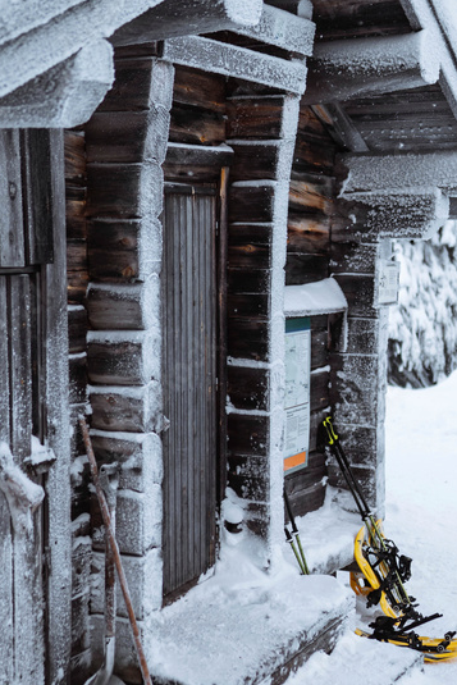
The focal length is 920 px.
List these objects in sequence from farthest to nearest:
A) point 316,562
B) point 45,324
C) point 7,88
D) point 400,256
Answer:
point 400,256 → point 316,562 → point 45,324 → point 7,88

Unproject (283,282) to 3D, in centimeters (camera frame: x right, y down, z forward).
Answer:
(35, -37, 580)

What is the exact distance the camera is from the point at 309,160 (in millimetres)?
6962

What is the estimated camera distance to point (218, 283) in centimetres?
563

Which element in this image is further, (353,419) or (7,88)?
(353,419)

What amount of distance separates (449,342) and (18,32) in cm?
1983

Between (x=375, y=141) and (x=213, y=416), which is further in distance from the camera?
(x=375, y=141)

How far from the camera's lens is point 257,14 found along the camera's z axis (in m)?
3.79

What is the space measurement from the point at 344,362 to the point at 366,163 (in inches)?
62.3

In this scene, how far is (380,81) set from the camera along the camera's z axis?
5.56 metres

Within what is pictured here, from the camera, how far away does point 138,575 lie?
4.57 meters

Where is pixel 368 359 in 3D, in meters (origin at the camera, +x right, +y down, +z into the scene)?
(1.13, 0.14, 7.43)

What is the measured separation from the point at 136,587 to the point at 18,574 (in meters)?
0.71

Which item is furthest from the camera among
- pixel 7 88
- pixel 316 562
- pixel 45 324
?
pixel 316 562

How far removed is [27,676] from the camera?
4162 millimetres

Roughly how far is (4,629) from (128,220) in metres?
1.98

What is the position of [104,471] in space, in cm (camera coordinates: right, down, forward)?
(-61, 64, 448)

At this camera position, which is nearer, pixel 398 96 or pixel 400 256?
pixel 398 96

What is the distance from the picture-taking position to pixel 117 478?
4566mm

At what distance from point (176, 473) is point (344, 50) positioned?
2665mm

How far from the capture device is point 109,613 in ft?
15.1

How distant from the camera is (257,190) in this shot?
5580mm

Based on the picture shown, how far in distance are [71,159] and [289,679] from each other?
117 inches
